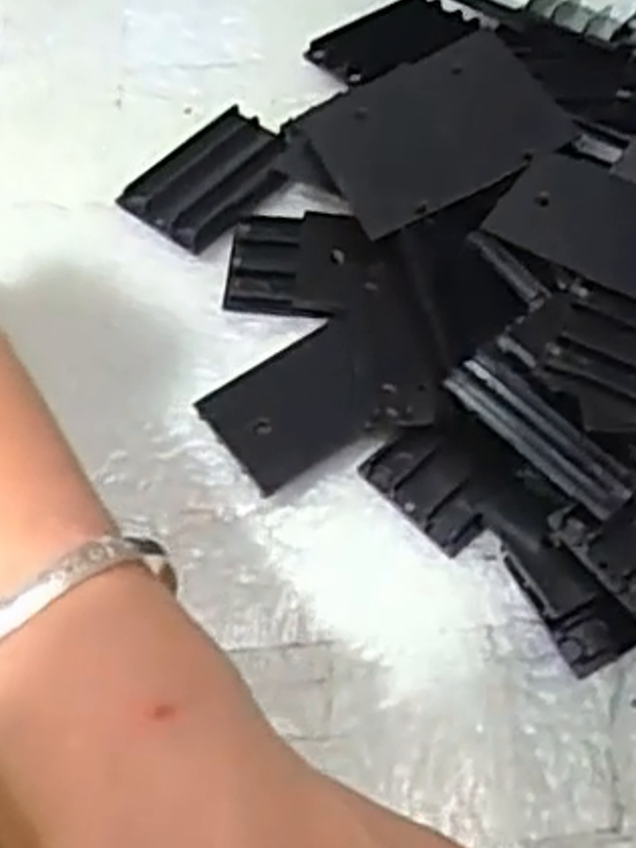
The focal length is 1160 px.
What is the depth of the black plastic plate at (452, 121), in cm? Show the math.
Edges: (330, 183), (535, 80)
True span ≈ 7.2 cm
Span in pixels = √((535 − 330)² + (183 − 80)²) = 229 px
Depth = focal length × true span / span in pixels = 1160 × 7.2 / 229 = 36.5 cm
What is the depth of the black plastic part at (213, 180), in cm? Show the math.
Edges: (155, 230), (275, 132)
True span ≈ 5.0 cm
Span in pixels = √((275 − 155)² + (230 − 132)²) = 155 px
Depth = focal length × true span / span in pixels = 1160 × 5.0 / 155 = 37.4 cm
